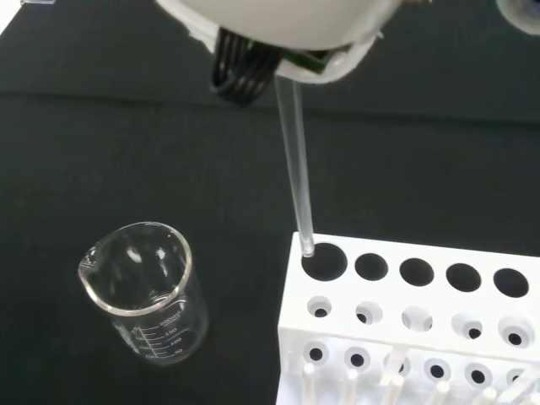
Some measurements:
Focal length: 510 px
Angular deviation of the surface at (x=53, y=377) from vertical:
90°
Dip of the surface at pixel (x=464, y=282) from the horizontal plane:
3°
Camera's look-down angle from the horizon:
53°
